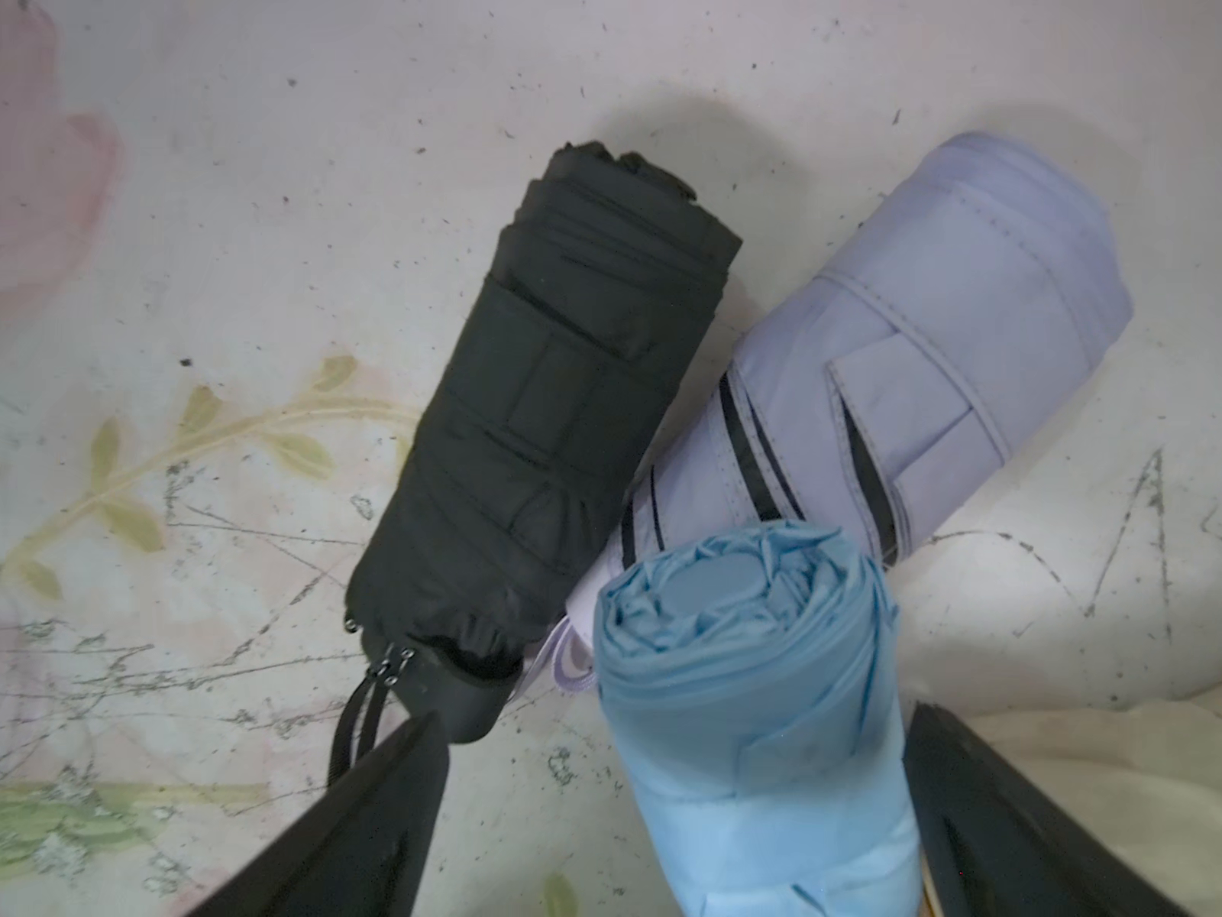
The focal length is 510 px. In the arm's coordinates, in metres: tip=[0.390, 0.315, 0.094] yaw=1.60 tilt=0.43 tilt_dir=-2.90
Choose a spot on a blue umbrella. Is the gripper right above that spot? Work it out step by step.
Blue umbrella: at (752, 714)
Where the gripper would land: (673, 741)
Gap right in the picture: about 0.014 m
Gap up in the picture: about 0.010 m
Picture right, in the arm's axes = (cos(yaw), sin(yaw)) = (cos(1.60), sin(1.60)) = (-0.029, 1.000)
Picture up, in the arm's axes = (-sin(yaw), cos(yaw)) = (-1.000, -0.029)
Move = gap right * picture right + gap up * picture up = 0.014 * (-0.029, 1.000) + 0.010 * (-1.000, -0.029) = (-0.010, 0.014) m
Goal = tip + move = (0.390, 0.315) + (-0.010, 0.014) = (0.380, 0.329) m
Length of the move = sqrt((-0.010)^2 + 0.014^2) = 0.017 m
Lined up (within 0.02 m)? 0.017 < 0.02, so yes
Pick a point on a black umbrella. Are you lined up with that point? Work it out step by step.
Black umbrella: at (548, 412)
Where the gripper would land: (673, 741)
Gap right in the picture: about -0.033 m
Gap up in the picture: about 0.057 m
Picture right, in the arm's axes = (cos(yaw), sin(yaw)) = (cos(1.60), sin(1.60)) = (-0.029, 1.000)
Picture up, in the arm's axes = (-sin(yaw), cos(yaw)) = (-1.000, -0.029)
Move = gap right * picture right + gap up * picture up = -0.033 * (-0.029, 1.000) + 0.057 * (-1.000, -0.029) = (-0.056, -0.035) m
Goal = tip + move = (0.390, 0.315) + (-0.056, -0.035) = (0.334, 0.280) m
Length of the move = sqrt((-0.056)^2 + (-0.035)^2) = 0.066 m
Lined up (within 0.02 m)? 0.066 >= 0.02, so no
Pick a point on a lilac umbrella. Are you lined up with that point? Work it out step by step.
Lilac umbrella: at (937, 317)
Where the gripper would land: (673, 741)
Gap right in the picture: about 0.056 m
Gap up in the picture: about 0.077 m
Picture right, in the arm's axes = (cos(yaw), sin(yaw)) = (cos(1.60), sin(1.60)) = (-0.029, 1.000)
Picture up, in the arm's axes = (-sin(yaw), cos(yaw)) = (-1.000, -0.029)
Move = gap right * picture right + gap up * picture up = 0.056 * (-0.029, 1.000) + 0.077 * (-1.000, -0.029) = (-0.079, 0.054) m
Goal = tip + move = (0.390, 0.315) + (-0.079, 0.054) = (0.311, 0.369) m
Length of the move = sqrt((-0.079)^2 + 0.054^2) = 0.096 m
Lined up (within 0.02 m)? 0.096 >= 0.02, so no
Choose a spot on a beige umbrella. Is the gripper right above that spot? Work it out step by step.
Beige umbrella: at (1120, 762)
Where the gripper would land: (673, 741)
Gap right in the picture: about 0.104 m
Gap up in the picture: about -0.019 m
Picture right, in the arm's axes = (cos(yaw), sin(yaw)) = (cos(1.60), sin(1.60)) = (-0.029, 1.000)
Picture up, in the arm's axes = (-sin(yaw), cos(yaw)) = (-1.000, -0.029)
Move = gap right * picture right + gap up * picture up = 0.104 * (-0.029, 1.000) + (-0.019) * (-1.000, -0.029) = (0.016, 0.105) m
Goal = tip + move = (0.390, 0.315) + (0.016, 0.105) = (0.406, 0.420) m
Length of the move = sqrt(0.016^2 + 0.105^2) = 0.106 m
Lined up (within 0.02 m)? 0.106 >= 0.02, so no
